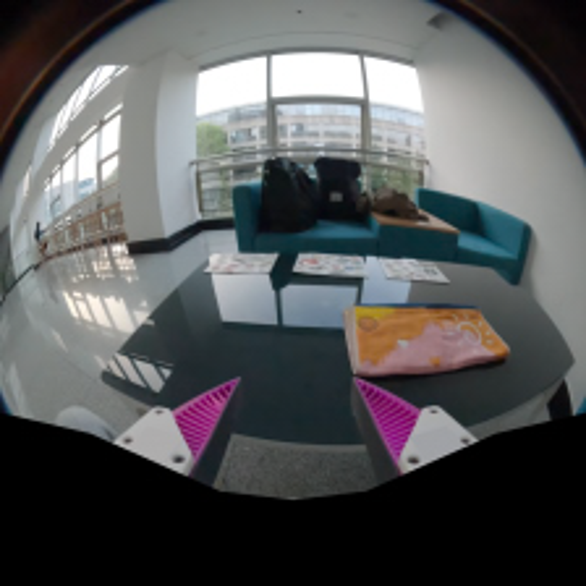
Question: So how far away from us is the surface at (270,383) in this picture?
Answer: approx. 31.6 centimetres

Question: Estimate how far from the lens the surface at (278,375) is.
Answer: approx. 32.8 centimetres

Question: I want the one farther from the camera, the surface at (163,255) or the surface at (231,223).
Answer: the surface at (231,223)

